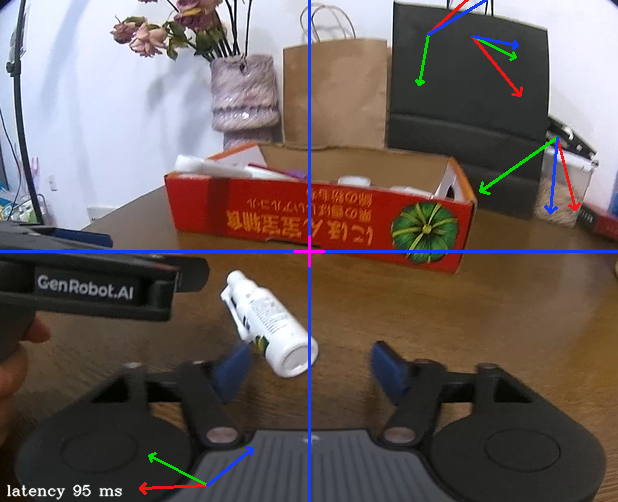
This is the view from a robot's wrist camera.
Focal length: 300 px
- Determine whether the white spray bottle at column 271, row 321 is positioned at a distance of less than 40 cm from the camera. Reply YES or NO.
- YES
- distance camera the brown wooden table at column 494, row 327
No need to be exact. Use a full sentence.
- The picture puts the brown wooden table at column 494, row 327 at a depth of 19 cm.
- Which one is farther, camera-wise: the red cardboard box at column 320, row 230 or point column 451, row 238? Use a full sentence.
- In terms of distance to the camera, between the red cardboard box at column 320, row 230 and point column 451, row 238 the larger belongs to the red cardboard box at column 320, row 230.
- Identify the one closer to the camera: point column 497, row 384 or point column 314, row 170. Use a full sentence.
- Comparing point column 497, row 384 with point column 314, row 170, the nearer to the camera is point column 497, row 384.
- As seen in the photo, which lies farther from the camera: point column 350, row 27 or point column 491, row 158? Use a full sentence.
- Of point column 350, row 27 and point column 491, row 158, the one sitting further away is point column 350, row 27.
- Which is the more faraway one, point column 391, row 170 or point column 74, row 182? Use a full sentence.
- Of the pair point column 391, row 170 and point column 74, row 182, the one farther out is point column 74, row 182.
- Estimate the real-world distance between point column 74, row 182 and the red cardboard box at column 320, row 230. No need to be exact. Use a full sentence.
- A string stretched from point column 74, row 182 to the red cardboard box at column 320, row 230 would measure 129 cm.
